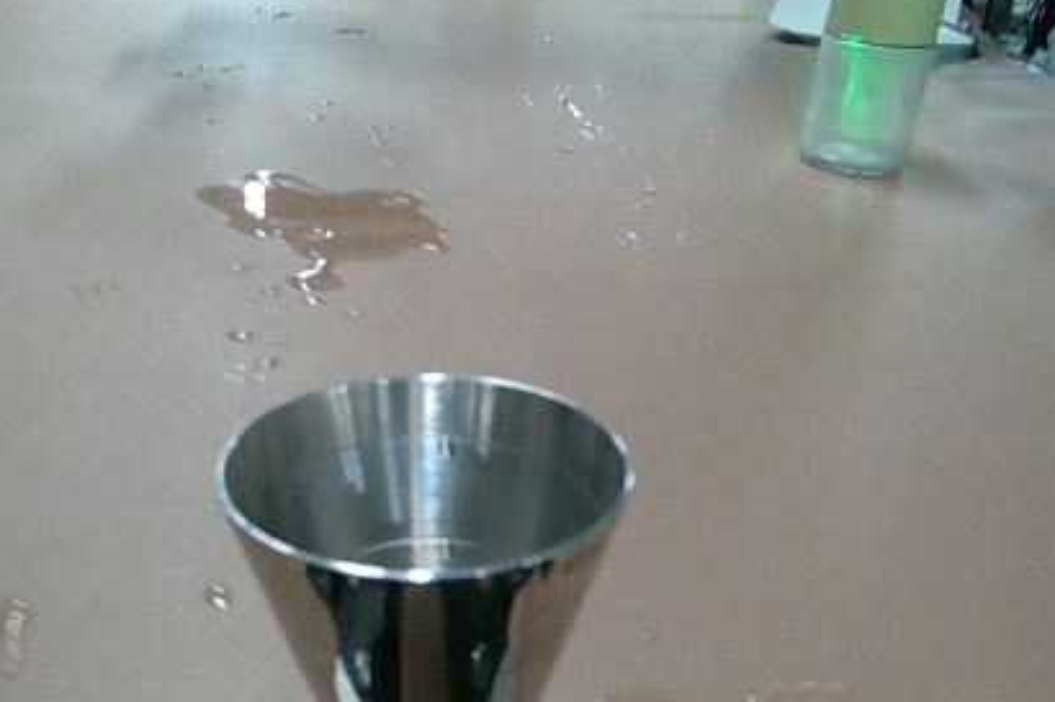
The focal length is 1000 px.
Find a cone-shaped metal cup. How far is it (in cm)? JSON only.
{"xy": [425, 518], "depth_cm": 13.2}
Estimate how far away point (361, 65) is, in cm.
87.0
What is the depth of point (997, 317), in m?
0.481
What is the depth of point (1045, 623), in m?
0.293
